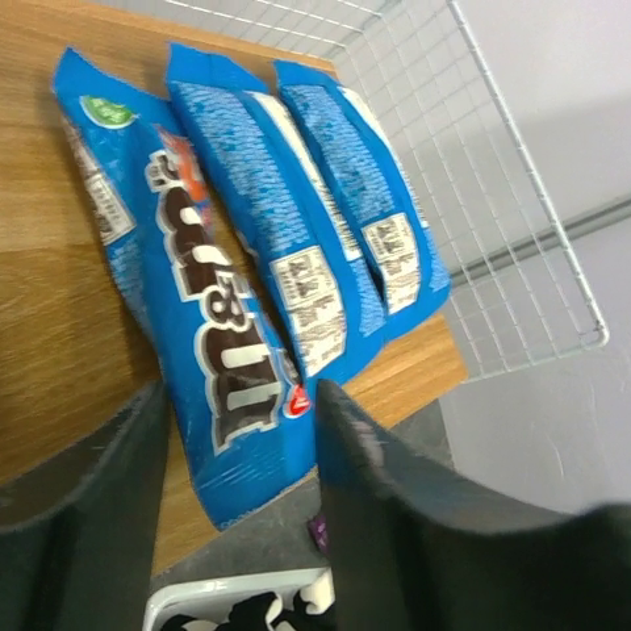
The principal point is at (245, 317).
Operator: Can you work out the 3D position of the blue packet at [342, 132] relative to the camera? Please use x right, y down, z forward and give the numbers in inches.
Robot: (1.7, -3.3, 10.0)
